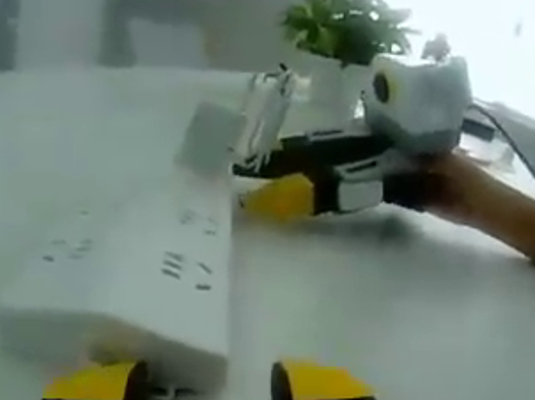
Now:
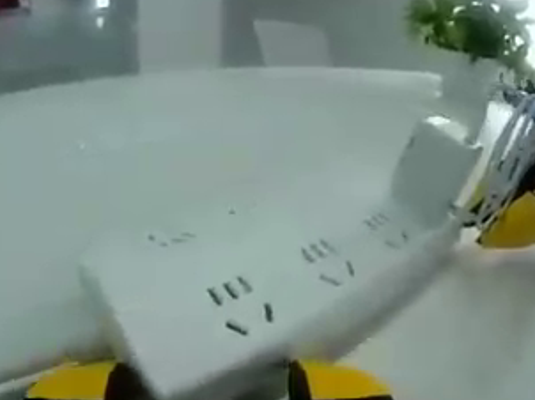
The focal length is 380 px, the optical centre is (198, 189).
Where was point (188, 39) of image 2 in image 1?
[71, 37]
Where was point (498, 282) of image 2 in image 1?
[353, 282]
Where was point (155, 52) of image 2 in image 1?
[33, 49]
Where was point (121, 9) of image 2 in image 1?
[4, 4]
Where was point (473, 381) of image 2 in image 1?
[330, 366]
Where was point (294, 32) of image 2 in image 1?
[176, 36]
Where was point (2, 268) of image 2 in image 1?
out of view
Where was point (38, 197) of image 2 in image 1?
out of view
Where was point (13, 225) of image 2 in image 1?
out of view
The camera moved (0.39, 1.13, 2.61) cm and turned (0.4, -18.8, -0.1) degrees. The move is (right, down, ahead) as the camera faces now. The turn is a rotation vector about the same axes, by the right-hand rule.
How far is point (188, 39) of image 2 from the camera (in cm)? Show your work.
In image 1: (71, 37)
Lens distortion: too large to triangulate
Estimated depth ≈ 255.8 cm
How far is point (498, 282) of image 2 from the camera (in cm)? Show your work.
In image 1: (353, 282)
Lens distortion: too large to triangulate
Estimated depth ≈ 15.0 cm
